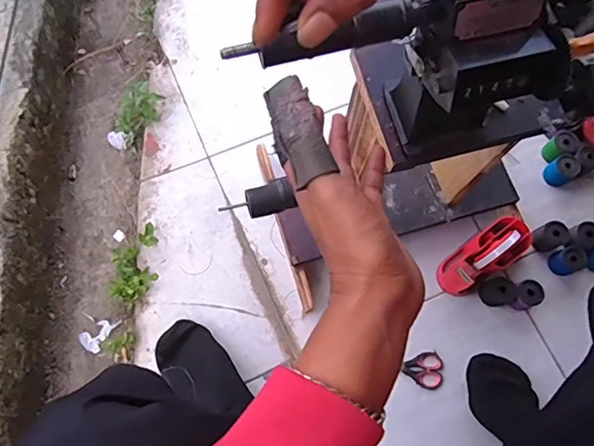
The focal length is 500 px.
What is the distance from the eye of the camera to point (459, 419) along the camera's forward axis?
2.581 feet

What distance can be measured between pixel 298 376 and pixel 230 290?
577mm

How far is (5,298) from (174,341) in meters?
0.26

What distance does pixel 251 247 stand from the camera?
2.877ft

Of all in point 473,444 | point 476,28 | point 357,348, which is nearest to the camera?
point 357,348

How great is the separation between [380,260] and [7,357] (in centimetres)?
65.7

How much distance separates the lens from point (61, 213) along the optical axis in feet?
3.03

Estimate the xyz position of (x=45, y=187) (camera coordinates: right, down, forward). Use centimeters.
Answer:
(-45.2, -6.3, 88.6)

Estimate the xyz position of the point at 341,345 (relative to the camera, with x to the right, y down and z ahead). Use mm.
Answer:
(27, 73, 296)

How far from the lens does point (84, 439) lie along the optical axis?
31.0cm

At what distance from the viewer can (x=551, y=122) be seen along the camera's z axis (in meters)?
0.53

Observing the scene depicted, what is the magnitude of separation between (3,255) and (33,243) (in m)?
0.09

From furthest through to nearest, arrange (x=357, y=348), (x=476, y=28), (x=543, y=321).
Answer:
(x=543, y=321)
(x=476, y=28)
(x=357, y=348)

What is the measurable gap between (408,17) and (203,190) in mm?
599

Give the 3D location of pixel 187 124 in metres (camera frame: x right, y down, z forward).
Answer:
(-0.210, -0.188, 0.943)

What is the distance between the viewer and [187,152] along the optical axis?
0.92m

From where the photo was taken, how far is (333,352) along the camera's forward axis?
0.29 m

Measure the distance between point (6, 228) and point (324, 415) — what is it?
68.6 cm

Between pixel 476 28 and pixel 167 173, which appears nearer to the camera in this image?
pixel 476 28

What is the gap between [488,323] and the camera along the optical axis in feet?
2.79

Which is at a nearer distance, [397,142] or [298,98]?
[298,98]

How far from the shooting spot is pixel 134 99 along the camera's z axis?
0.91 metres
